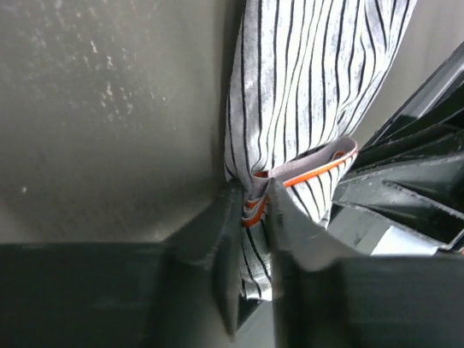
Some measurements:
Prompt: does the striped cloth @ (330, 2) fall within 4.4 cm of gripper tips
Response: no

